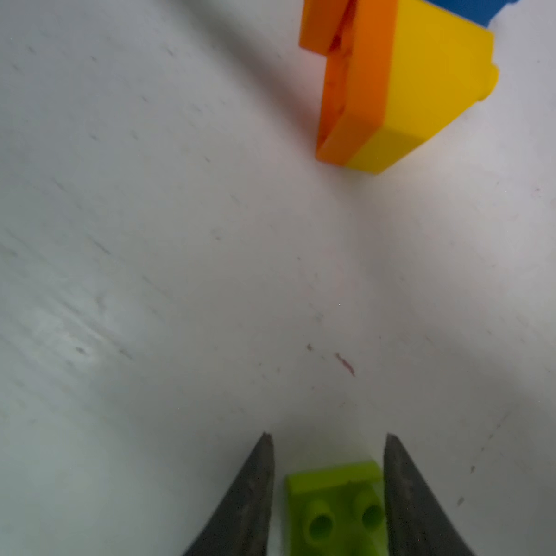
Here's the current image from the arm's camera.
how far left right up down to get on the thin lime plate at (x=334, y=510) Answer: right 0.3 cm and down 1.3 cm
